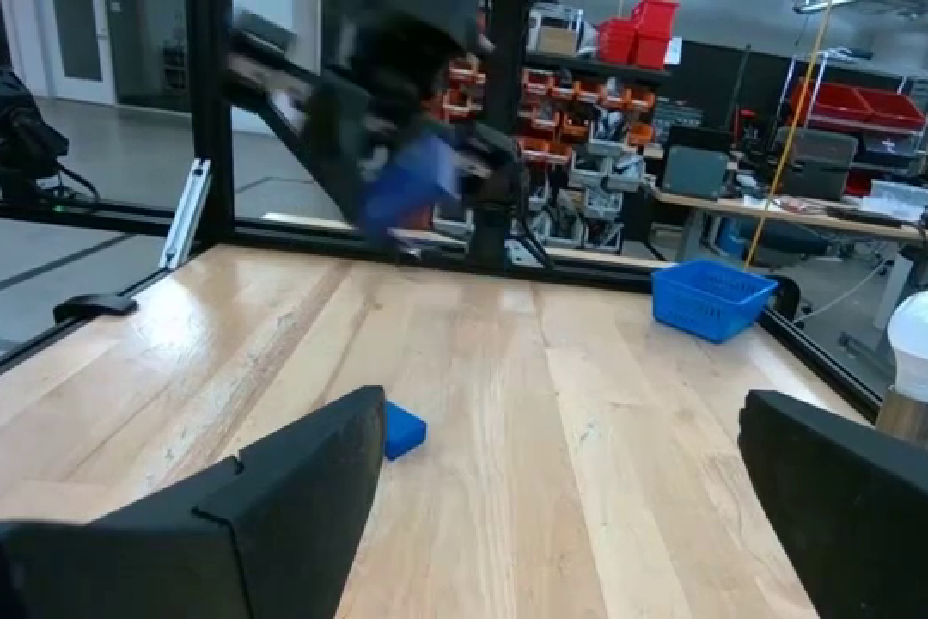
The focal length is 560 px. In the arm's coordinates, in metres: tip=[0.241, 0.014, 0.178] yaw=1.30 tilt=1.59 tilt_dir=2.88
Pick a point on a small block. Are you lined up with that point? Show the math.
Small block: pixel (404, 430)
Spot straight below the gripper: below the image
Offset right in the image ≈ -0.064 m
Offset up in the image ≈ 0.237 m
Image right, in the arm's axes = (cos(yaw), sin(yaw)) = (cos(1.30), sin(1.30)) = (0.267, 0.964)
Image up, in the arm's axes = (-sin(yaw), cos(yaw)) = (-0.964, 0.267)
Move = offset right * image right + offset up * image up = -0.064 * (0.267, 0.964) + 0.237 * (-0.964, 0.267) = (-0.246, 0.002) m
Target = tip + move = (0.241, 0.014) + (-0.246, 0.002) = (-0.005, 0.016) m
Length of the move = sqrt((-0.246)^2 + 0.002^2) = 0.246 m
Lined up (within 0.02 m)? 0.246 >= 0.02, so no
